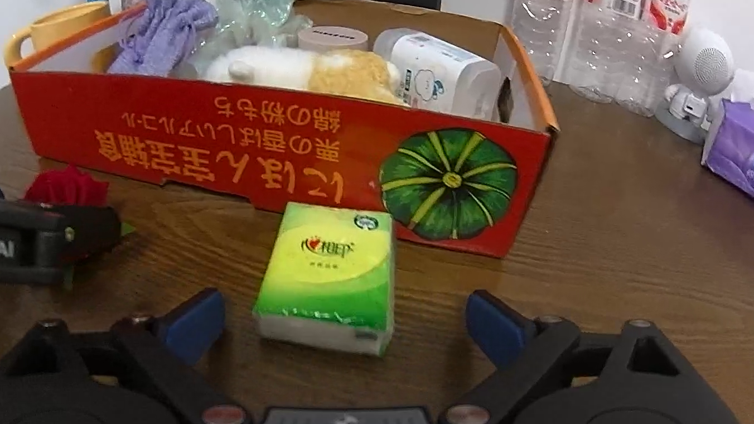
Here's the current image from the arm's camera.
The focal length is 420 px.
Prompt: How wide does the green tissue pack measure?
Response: Around 4.8 cm, I'd say.

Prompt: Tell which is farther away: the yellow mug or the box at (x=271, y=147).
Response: The yellow mug, by depth.

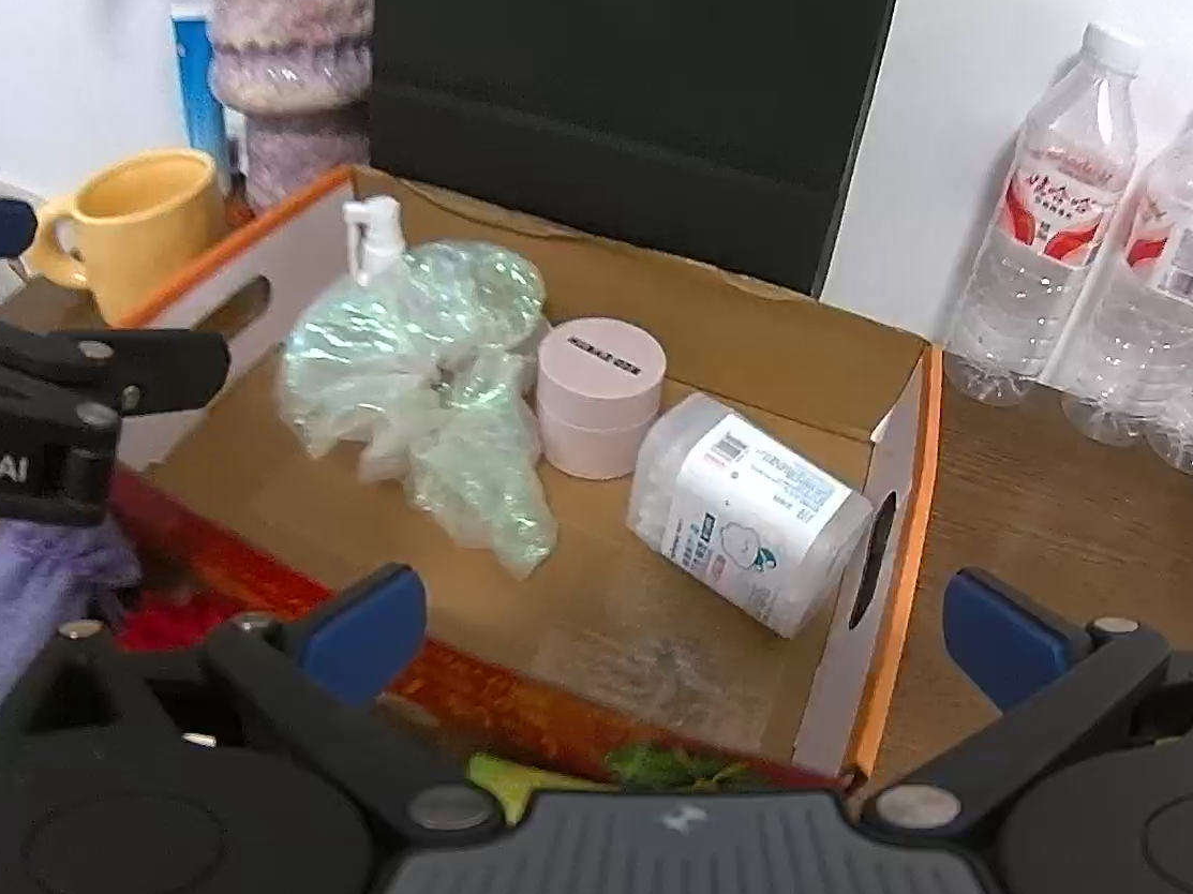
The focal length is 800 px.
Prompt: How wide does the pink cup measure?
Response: Around 5.3 cm, I'd say.

